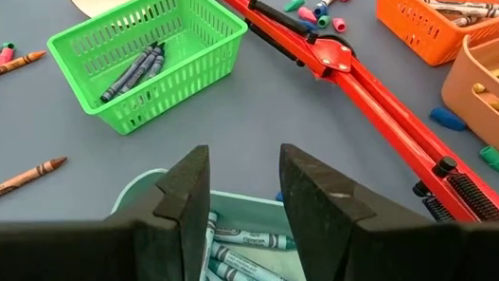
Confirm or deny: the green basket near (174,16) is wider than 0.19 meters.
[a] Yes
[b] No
b
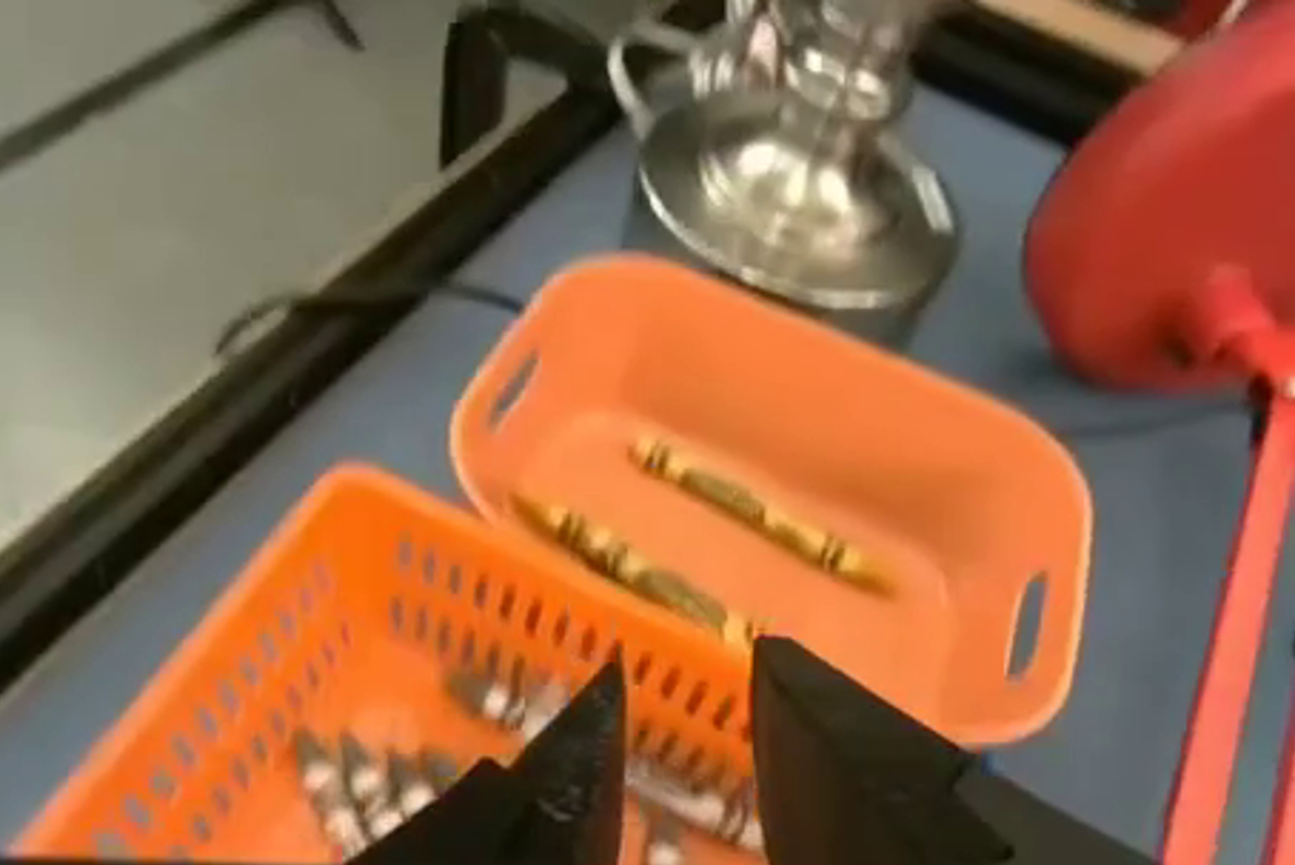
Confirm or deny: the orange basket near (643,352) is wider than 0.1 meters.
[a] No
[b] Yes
a
